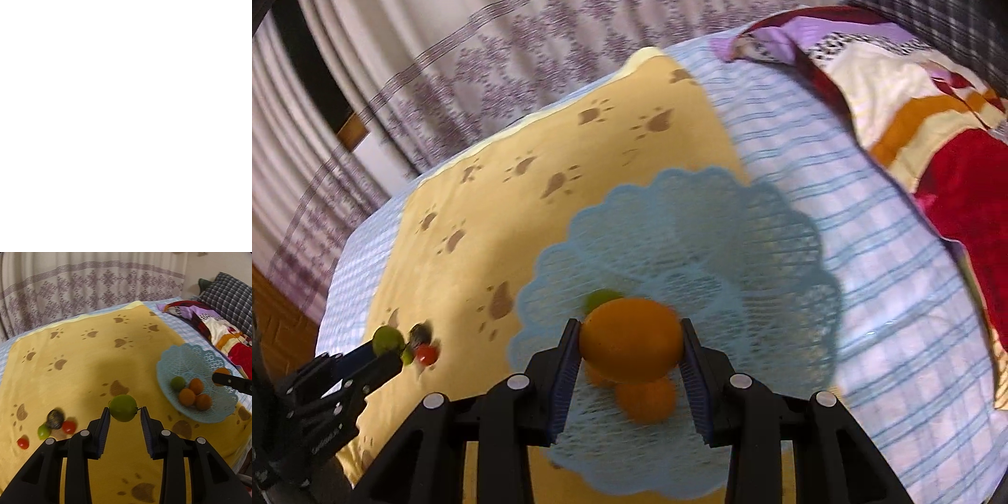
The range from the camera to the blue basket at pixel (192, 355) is 29.3 centimetres.
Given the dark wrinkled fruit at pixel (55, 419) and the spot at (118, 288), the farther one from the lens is the spot at (118, 288).
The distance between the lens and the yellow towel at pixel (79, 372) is 28.8 centimetres.
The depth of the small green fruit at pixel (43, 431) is 17.4 centimetres.
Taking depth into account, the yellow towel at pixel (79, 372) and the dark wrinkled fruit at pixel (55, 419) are 13.6 centimetres apart.
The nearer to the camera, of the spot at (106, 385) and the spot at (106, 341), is the spot at (106, 385).
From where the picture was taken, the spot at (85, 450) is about 6.5 centimetres away.
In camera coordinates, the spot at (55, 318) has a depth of 69.6 centimetres.
